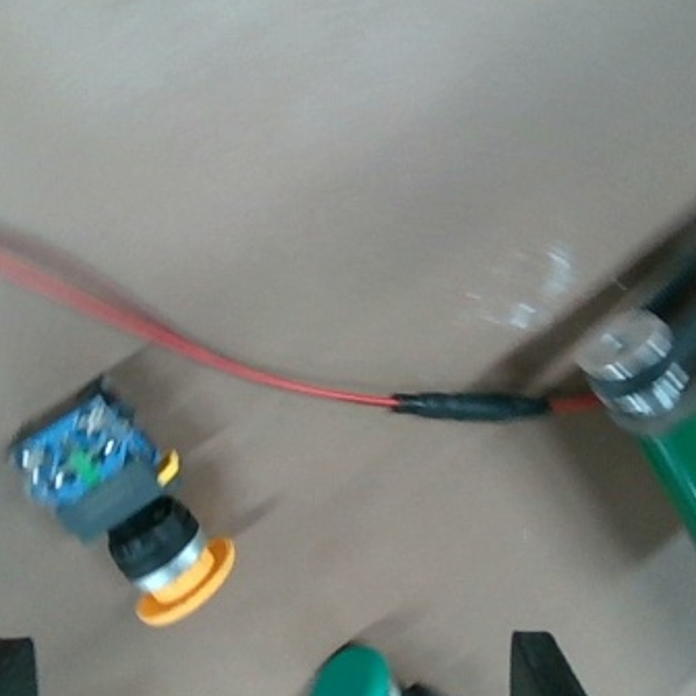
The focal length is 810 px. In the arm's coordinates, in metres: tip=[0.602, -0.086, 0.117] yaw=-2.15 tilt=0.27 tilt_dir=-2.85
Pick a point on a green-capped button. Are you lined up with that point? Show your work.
Green-capped button: pixel (353, 686)
Spot straight below the gripper: (224, 435)
Error right in the image ≈ 0.041 m
Error up in the image ≈ -0.097 m
Image right, in the arm's axes = (cos(yaw), sin(yaw)) = (cos(-2.15), sin(-2.15)) = (-0.547, -0.837)
Image up, in the arm's axes = (-sin(yaw), cos(yaw)) = (0.837, -0.547)
Move = error right × image right + error up × image up = 0.041 × (-0.547, -0.837) + (-0.097) × (0.837, -0.547) = (-0.104, 0.019) m
New position = tip + move = (0.602, -0.086) + (-0.104, 0.019) = (0.498, -0.067) m
Length of the move = √((-0.104)² + 0.019²) = 0.106 m
Lined up (within 0.02 m)? 0.106 ≥ 0.02, so no
